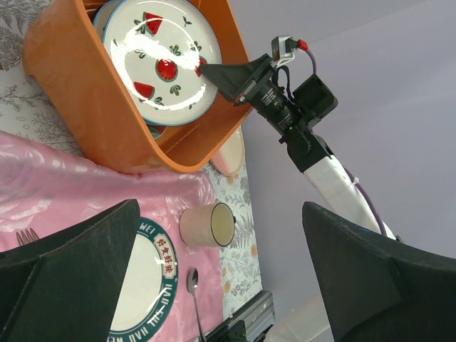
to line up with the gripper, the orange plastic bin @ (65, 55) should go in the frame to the right.
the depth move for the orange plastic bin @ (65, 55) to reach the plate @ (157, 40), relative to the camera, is farther
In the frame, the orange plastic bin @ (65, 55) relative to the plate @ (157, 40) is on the left.
